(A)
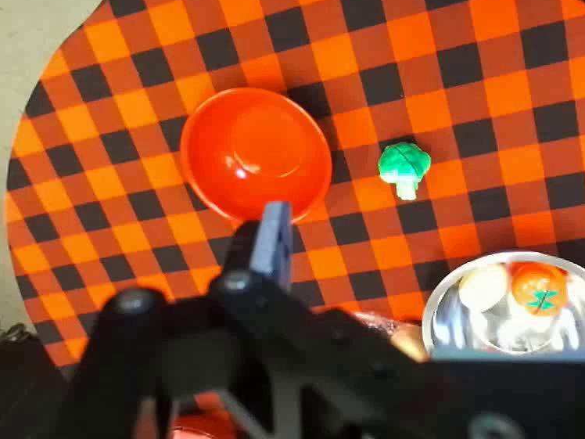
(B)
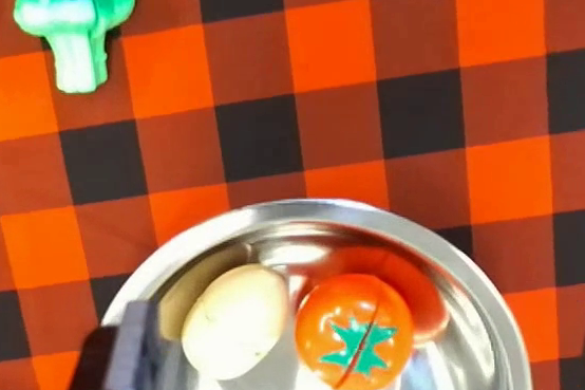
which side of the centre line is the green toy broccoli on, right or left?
left

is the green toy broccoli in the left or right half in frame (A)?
right

